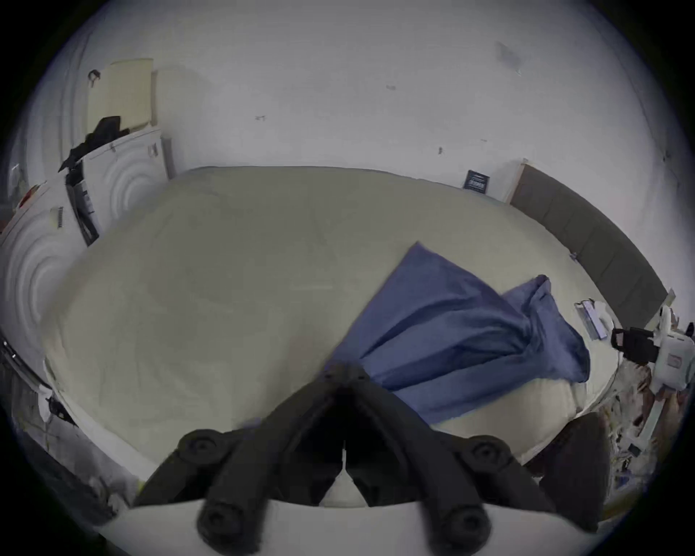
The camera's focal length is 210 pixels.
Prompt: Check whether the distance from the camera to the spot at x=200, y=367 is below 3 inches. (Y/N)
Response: N

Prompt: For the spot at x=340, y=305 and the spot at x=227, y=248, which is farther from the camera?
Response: The spot at x=227, y=248

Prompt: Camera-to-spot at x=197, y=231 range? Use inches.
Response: 15.5 inches

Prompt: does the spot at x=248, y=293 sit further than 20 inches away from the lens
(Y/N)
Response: N

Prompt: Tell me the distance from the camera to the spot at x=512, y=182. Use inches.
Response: 38.1 inches

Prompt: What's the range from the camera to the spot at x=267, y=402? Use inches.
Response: 7.5 inches

